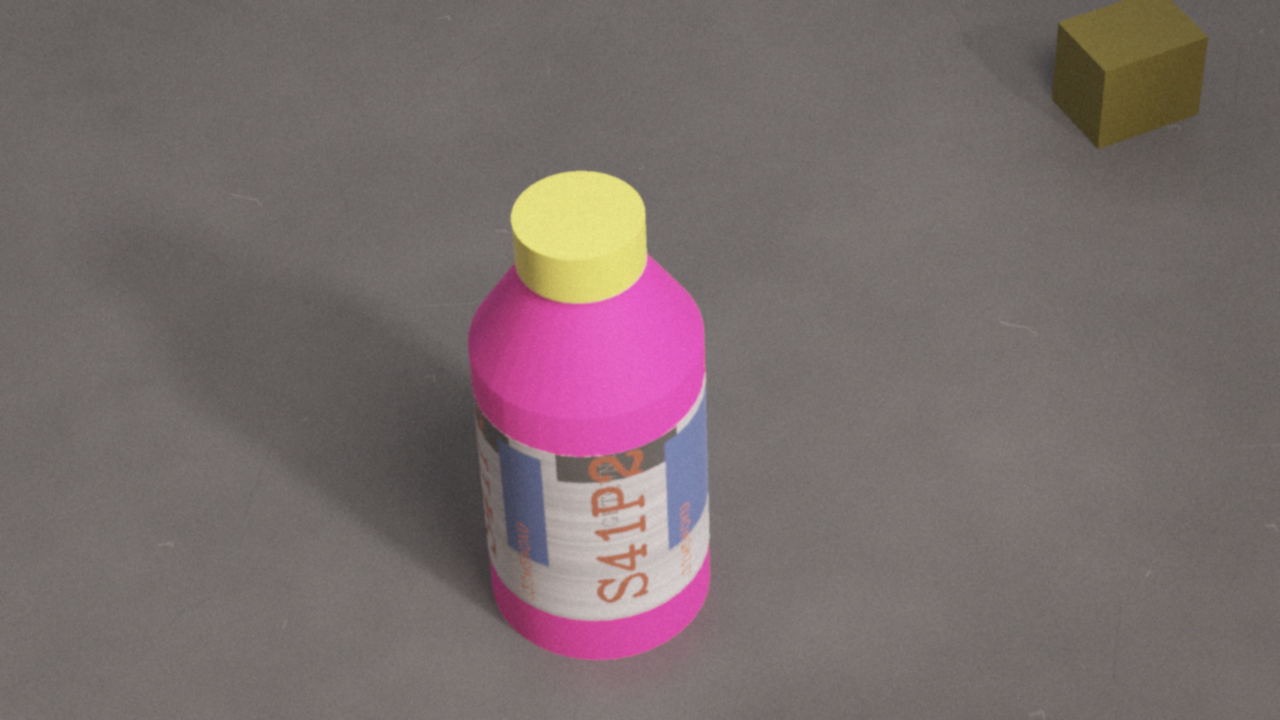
Prompt: Is the separation between the spot at (509,543) and the camera under 350 mm? Answer yes or no.
Response: no

Prompt: For the log: distance between the spot at (509,543) and the block at (1128,69)? Give it in mm.
Response: approx. 251 mm

Prompt: Depth of the block at (1128,69) from the viewer? Give it in mm.
Response: approx. 834 mm

Prompt: What is the distance between the camera and the spot at (519,613)? Give it in mm.
Response: approx. 719 mm

Prompt: Depth reading at the spot at (152,654)? Give it in mm.
Response: approx. 725 mm

Prompt: Is the gap between the camera and the bottle at (591,427) smaller than 400 mm? Answer yes or no.
Response: no

Prompt: Which lies at a shorter distance from the camera: the spot at (1162,110) or the spot at (667,622)?
Response: the spot at (667,622)

